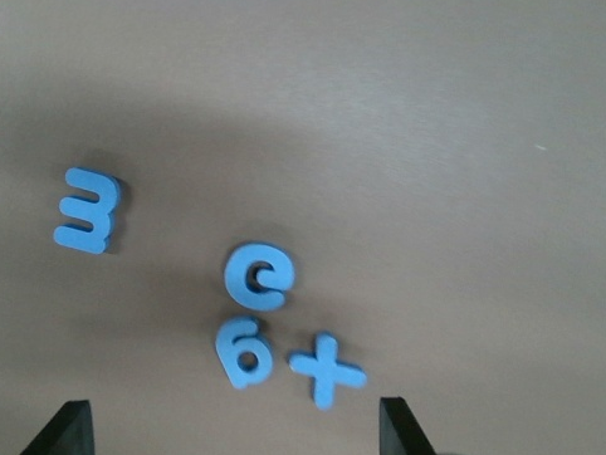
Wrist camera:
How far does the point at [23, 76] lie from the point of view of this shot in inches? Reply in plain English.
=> Estimated at 8.2 in.
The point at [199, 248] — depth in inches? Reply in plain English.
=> It's roughly 9.1 in from the lens.
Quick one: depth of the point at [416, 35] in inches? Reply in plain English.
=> It's roughly 8.6 in from the lens.
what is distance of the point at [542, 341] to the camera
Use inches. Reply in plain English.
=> Somewhere near 9.9 in.
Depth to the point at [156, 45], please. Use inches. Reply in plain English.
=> Around 8.3 in.
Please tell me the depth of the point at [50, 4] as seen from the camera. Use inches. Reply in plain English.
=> The depth is 8.0 in.
